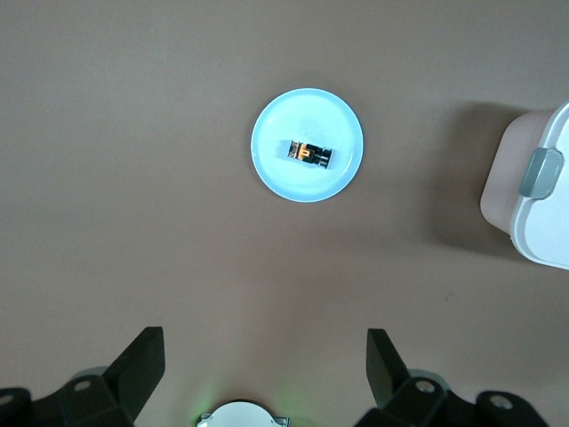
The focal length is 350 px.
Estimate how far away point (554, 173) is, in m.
0.440
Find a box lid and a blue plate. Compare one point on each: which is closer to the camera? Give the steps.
Box lid: pixel (540, 218), depth ~ 45.6 cm
Blue plate: pixel (311, 116), depth ~ 56.8 cm
Compare the depths: 45.6 < 56.8
Closer: box lid
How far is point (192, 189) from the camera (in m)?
0.606
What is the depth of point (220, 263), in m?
0.640
